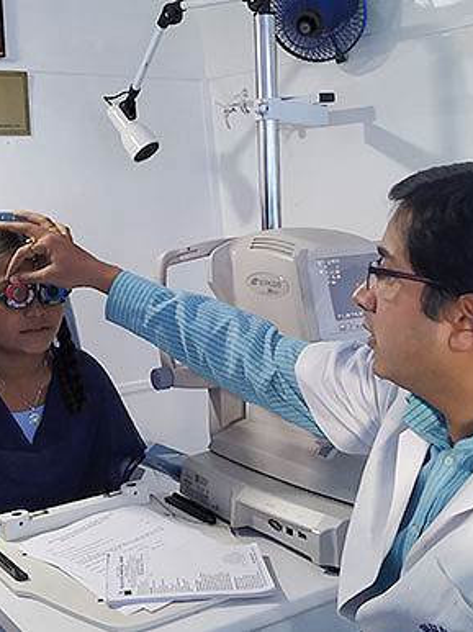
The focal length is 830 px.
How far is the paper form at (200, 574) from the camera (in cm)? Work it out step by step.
Edges: (105, 580), (269, 569)
Real span ≈ 23.5 cm
Span in pixels = sqrt((269 - 105)^2 + (580 - 569)^2) = 164 px
Distance from the camera = focal length * real span / span in pixels = 830 * 23.5 / 164 = 118.9 cm
